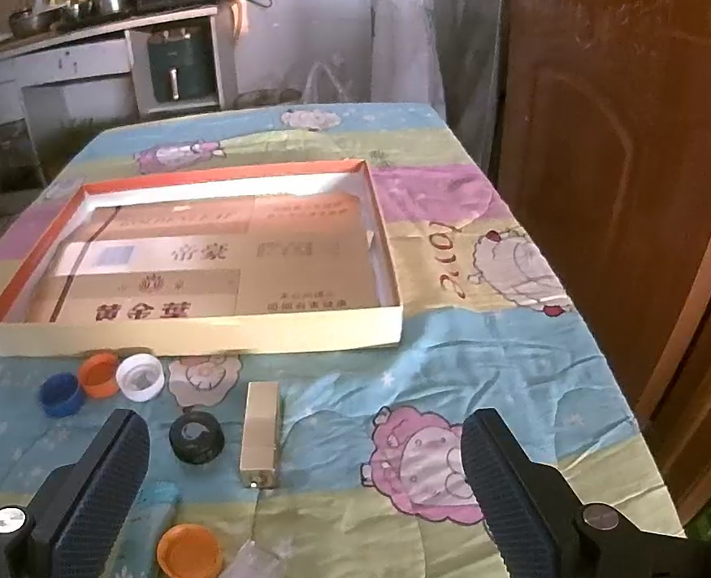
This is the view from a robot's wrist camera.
the point at <12, 483> range from camera ... 226 millimeters
the point at <210, 274> range from camera ... 380 millimeters
the point at <211, 250> range from camera ... 402 millimeters
the point at <65, 117> range from camera ... 1837 millimeters
the point at <450, 63> range from camera ... 1673 millimeters
the point at <130, 111> range from camera ... 1886 millimeters
viewer distance to the point at <551, 322> ... 342 millimeters
